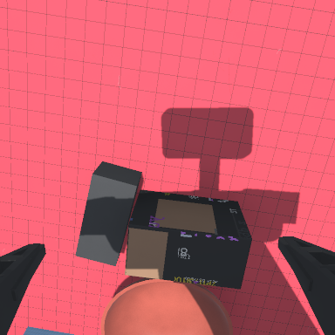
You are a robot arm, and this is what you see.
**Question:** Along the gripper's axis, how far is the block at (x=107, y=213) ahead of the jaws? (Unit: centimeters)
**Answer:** Something like 10.2 cm.

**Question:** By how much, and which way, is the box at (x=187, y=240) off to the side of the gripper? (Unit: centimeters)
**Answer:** Maybe 1.7 cm to the right.

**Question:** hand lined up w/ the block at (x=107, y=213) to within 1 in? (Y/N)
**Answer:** N

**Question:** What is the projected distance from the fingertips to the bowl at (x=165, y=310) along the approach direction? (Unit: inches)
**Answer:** 4.9 in.

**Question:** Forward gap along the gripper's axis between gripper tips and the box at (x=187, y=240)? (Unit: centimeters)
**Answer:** The box at (x=187, y=240): 6.9 cm.

